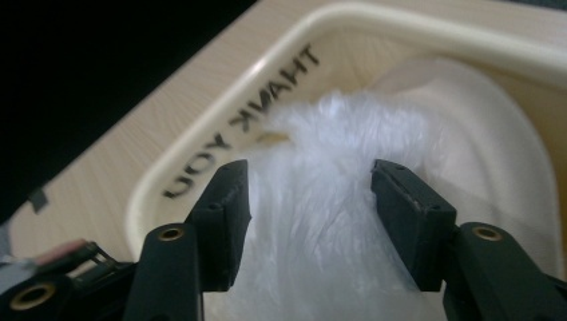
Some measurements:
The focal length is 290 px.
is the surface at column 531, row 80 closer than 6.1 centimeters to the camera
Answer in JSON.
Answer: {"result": false}
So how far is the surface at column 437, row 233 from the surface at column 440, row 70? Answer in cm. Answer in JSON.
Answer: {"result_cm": 8.7}
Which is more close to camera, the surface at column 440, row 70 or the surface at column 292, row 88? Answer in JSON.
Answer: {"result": "surface at column 440, row 70"}
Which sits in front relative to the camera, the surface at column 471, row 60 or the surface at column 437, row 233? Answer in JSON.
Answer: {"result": "surface at column 437, row 233"}
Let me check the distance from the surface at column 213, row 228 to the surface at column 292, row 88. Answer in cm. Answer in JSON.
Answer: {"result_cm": 11.7}
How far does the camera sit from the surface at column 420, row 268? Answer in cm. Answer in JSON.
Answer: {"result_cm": 7.3}
